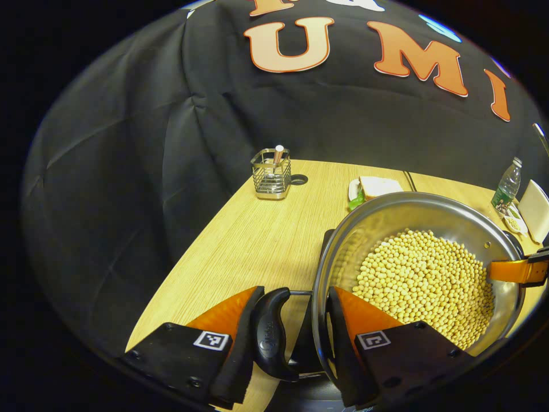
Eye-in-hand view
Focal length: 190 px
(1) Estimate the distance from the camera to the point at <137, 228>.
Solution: ~526 mm.
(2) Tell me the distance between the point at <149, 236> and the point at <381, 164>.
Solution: ~883 mm.
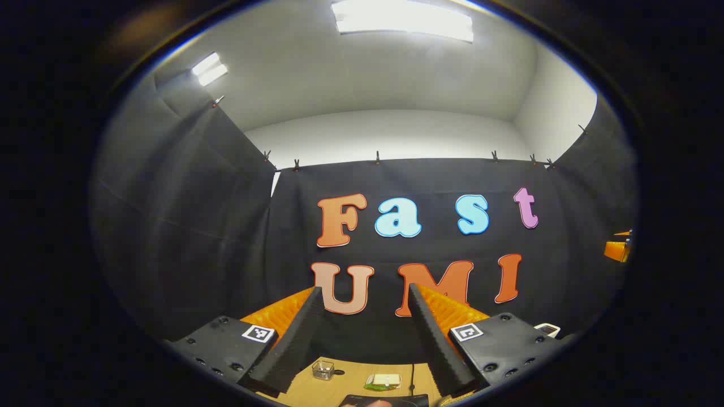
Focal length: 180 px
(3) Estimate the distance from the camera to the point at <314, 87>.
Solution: ~1792 mm.
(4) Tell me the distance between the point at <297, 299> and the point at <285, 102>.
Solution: ~2730 mm.
